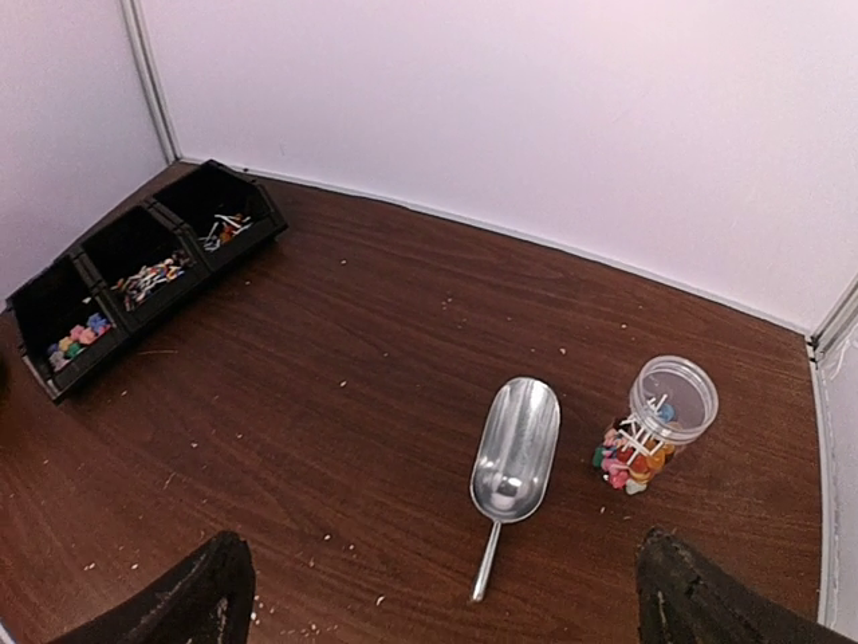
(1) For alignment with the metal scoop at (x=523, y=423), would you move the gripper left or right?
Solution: right
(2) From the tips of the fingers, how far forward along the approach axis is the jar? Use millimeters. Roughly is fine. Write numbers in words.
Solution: one hundred ninety-eight millimetres
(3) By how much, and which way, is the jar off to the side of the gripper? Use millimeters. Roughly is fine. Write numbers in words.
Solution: right: one hundred seventy-six millimetres
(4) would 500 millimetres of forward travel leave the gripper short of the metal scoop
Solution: no
